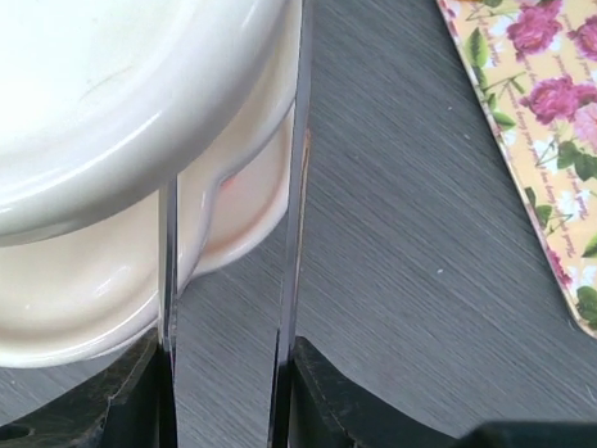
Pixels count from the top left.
Question: Tell me the sideways distance I'd have to cover to line up with the floral tray located at (546, 62). Measure in mm.
Answer: right: 205 millimetres

Question: Could you estimate how far the floral tray located at (546, 62) is from the camera (mm)?
Answer: approximately 326 millimetres

